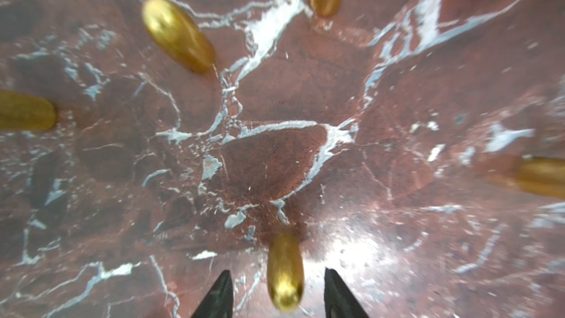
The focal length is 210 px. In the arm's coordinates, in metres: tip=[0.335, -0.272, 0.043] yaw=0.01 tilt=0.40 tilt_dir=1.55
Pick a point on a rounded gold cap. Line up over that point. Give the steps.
Rounded gold cap: at (285, 274)
Where the gripper would land: (278, 278)
Offset right in the image ≈ 0.003 m
Offset up in the image ≈ 0.004 m
Image right, in the arm's axes = (cos(yaw), sin(yaw)) = (cos(0.01), sin(0.01)) = (1.000, 0.010)
Image up, in the arm's axes = (-sin(yaw), cos(yaw)) = (-0.010, 1.000)
Move = offset right * image right + offset up * image up = 0.003 * (1.000, 0.010) + 0.004 * (-0.010, 1.000) = (0.003, 0.004) m
New position = tip + move = (0.335, -0.272) + (0.003, 0.004) = (0.338, -0.268) m
Length of the move = sqrt(0.003^2 + 0.004^2) = 0.005 m
Lined up before the move (within 0.02 m)? 0.005 < 0.02, so yes
